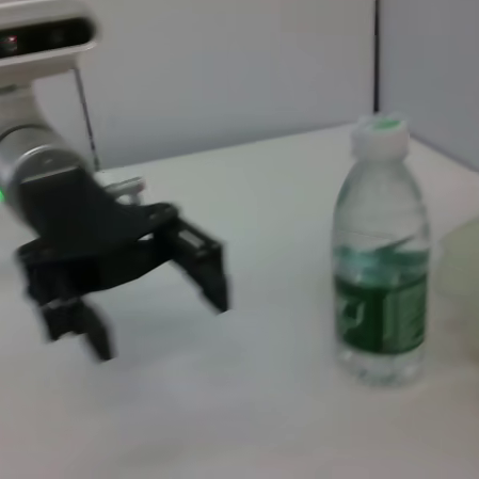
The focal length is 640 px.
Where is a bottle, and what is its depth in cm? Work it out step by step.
Pixel: (381, 227)
Edges: (333, 250), (428, 250)
Size in the image = 428 - 333 = 95 px
Real size: about 5.6 cm
Depth = focal length * real size / size in the image = 640 * 5.6 / 95 = 37.7 cm
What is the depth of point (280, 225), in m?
0.66
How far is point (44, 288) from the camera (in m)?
0.37
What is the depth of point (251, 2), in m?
0.82
